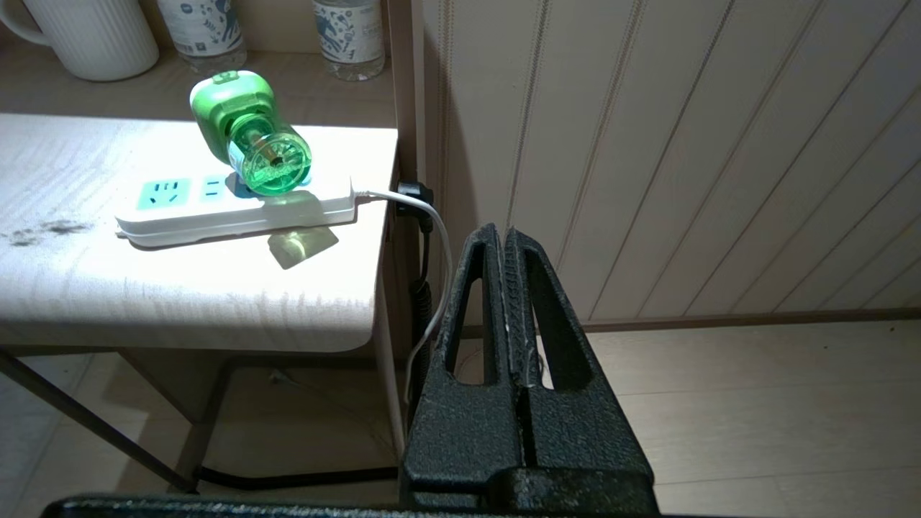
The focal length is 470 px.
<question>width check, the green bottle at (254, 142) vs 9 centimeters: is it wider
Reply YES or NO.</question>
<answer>NO</answer>
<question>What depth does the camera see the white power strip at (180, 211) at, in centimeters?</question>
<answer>32.9</answer>
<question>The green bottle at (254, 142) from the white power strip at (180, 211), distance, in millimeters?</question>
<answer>90</answer>
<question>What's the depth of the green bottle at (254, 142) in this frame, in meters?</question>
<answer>0.289</answer>
